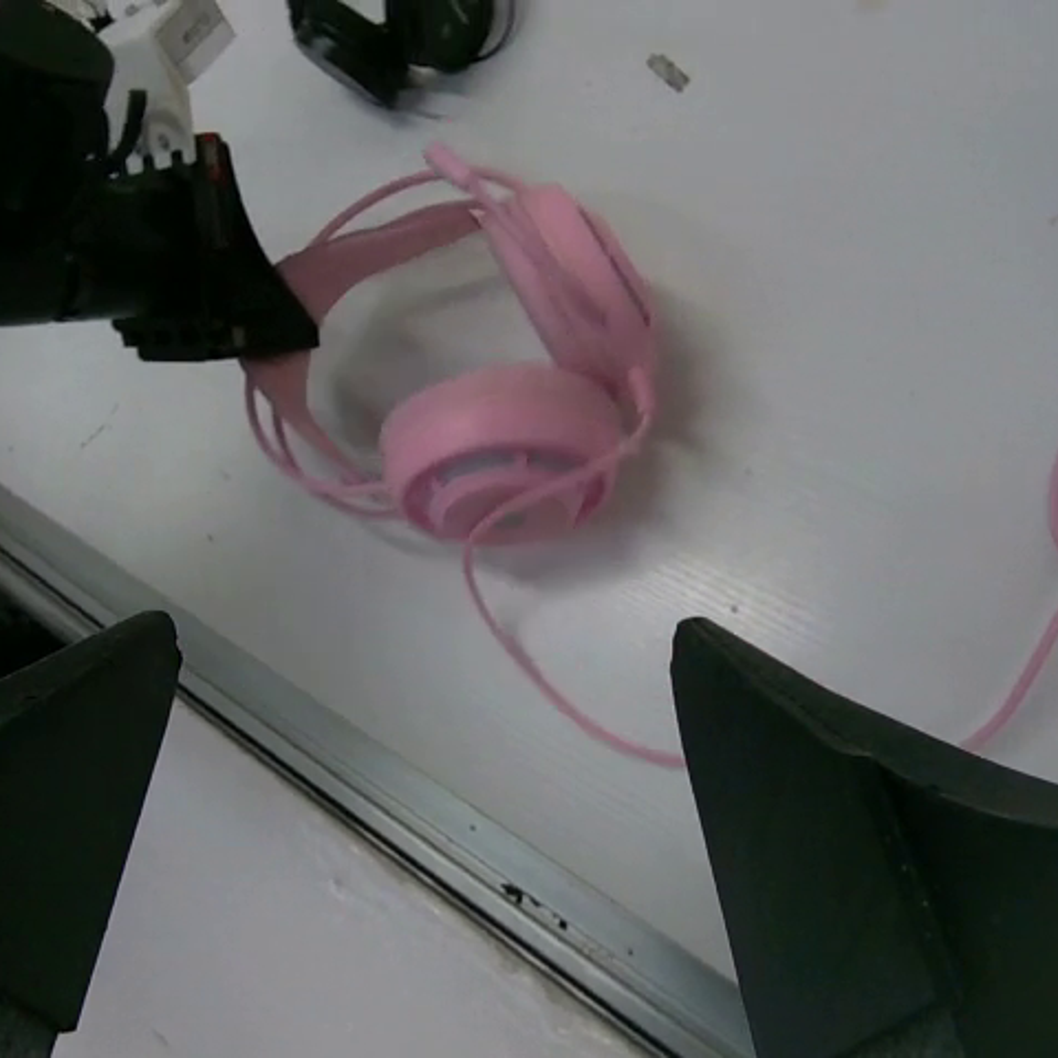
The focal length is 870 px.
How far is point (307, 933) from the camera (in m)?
0.424
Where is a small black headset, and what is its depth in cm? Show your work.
Position in the image: (437, 34)
Endpoints: (307, 54), (492, 54)
Size in pixels = 492 − 307 = 185 px
Real size ≈ 11.1 cm
Distance = focal length × real size / size in pixels = 870 × 11.1 / 185 = 52.2 cm
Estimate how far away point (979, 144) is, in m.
0.380
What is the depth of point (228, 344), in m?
0.410
